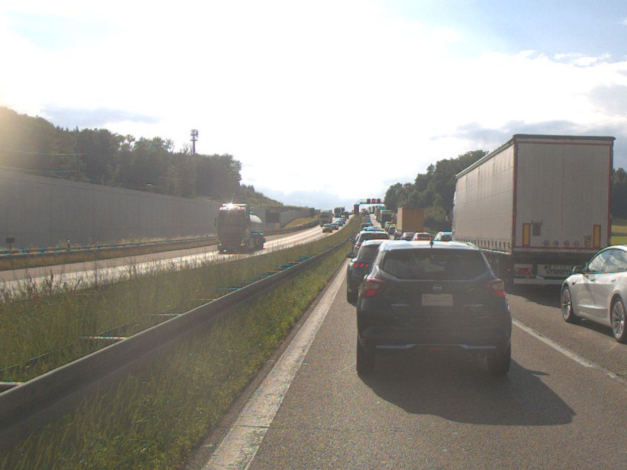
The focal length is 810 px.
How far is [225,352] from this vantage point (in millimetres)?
8642

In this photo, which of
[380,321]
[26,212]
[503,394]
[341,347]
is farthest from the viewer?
[26,212]

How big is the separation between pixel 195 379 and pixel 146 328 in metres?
0.65

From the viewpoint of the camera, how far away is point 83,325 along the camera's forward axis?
646 centimetres

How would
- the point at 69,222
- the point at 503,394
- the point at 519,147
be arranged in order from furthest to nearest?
the point at 69,222
the point at 519,147
the point at 503,394

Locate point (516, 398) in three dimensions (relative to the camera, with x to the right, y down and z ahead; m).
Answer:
(1.98, 1.52, 7.84)

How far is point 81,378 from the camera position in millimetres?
5174

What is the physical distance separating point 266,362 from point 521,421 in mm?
4182

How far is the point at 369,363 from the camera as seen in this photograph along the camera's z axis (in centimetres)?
878

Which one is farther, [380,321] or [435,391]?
[380,321]

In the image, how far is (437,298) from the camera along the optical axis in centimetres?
856

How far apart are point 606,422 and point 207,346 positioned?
4.33 m

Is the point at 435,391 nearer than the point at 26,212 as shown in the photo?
Yes

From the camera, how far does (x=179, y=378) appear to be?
6.68m

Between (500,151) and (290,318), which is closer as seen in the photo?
(290,318)

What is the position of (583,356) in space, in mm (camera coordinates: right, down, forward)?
(3492, 1505, 10287)

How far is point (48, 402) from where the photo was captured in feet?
15.9

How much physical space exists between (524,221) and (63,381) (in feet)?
56.5

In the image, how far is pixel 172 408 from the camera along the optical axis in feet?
20.0

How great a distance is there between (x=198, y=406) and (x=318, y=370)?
8.14 feet

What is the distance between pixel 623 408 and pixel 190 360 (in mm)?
3888

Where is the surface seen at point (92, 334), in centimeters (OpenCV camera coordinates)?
(-158, 68, 602)

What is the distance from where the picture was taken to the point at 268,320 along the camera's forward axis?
12297 mm
